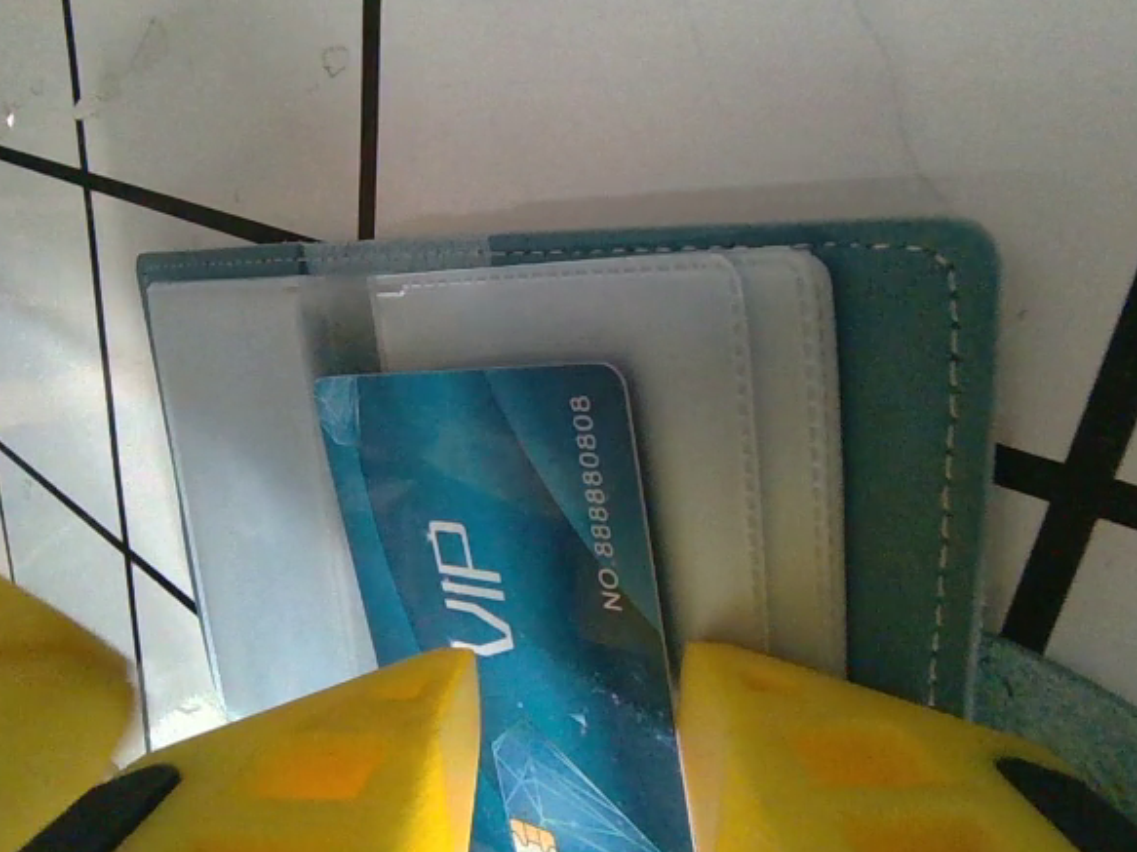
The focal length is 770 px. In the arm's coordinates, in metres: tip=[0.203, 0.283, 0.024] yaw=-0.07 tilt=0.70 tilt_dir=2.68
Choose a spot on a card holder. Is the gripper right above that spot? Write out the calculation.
Card holder: at (898, 433)
Where the gripper would land: (602, 669)
Error right in the picture ≈ 0.032 m
Error up in the picture ≈ 0.034 m
Picture right, in the arm's axes = (cos(yaw), sin(yaw)) = (cos(-0.07), sin(-0.07)) = (0.998, -0.070)
Picture up, in the arm's axes = (-sin(yaw), cos(yaw)) = (0.070, 0.998)
Move = error right × picture right + error up × picture up = 0.032 × (0.998, -0.070) + 0.034 × (0.070, 0.998) = (0.034, 0.032) m
Target = tip + move = (0.203, 0.283) + (0.034, 0.032) = (0.237, 0.315) m
Distance to move = √(0.034² + 0.032²) = 0.047 m
Lined up (within 0.02 m)? 0.047 ≥ 0.02, so no
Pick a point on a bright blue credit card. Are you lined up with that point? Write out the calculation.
Bright blue credit card: at (486, 531)
Where the gripper would land: (602, 669)
Error right in the picture ≈ -0.017 m
Error up in the picture ≈ 0.016 m
Picture right, in the arm's axes = (cos(yaw), sin(yaw)) = (cos(-0.07), sin(-0.07)) = (0.998, -0.070)
Picture up, in the arm's axes = (-sin(yaw), cos(yaw)) = (0.070, 0.998)
Move = error right × picture right + error up × picture up = -0.017 × (0.998, -0.070) + 0.016 × (0.070, 0.998) = (-0.016, 0.017) m
Target = tip + move = (0.203, 0.283) + (-0.016, 0.017) = (0.187, 0.300) m
Distance to move = √((-0.016)² + 0.017²) = 0.023 m
Lined up (within 0.02 m)? 0.023 ≥ 0.02, so no
